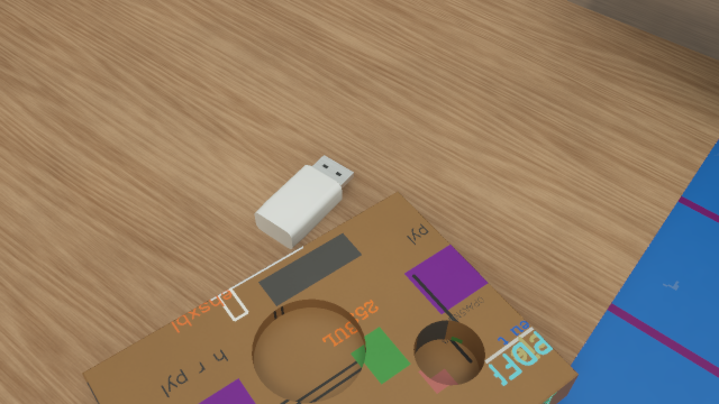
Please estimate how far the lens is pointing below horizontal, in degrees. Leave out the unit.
52
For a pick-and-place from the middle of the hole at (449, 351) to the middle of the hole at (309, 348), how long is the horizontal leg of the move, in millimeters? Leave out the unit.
41
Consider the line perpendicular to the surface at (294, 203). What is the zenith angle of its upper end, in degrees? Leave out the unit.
0
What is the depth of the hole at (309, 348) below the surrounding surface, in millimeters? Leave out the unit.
5
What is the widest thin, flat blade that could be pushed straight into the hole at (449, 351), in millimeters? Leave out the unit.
21
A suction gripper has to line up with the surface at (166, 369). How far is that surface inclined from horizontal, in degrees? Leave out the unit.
0
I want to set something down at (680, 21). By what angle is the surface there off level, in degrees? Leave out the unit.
90
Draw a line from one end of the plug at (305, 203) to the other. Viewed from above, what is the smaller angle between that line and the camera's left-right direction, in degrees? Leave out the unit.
53
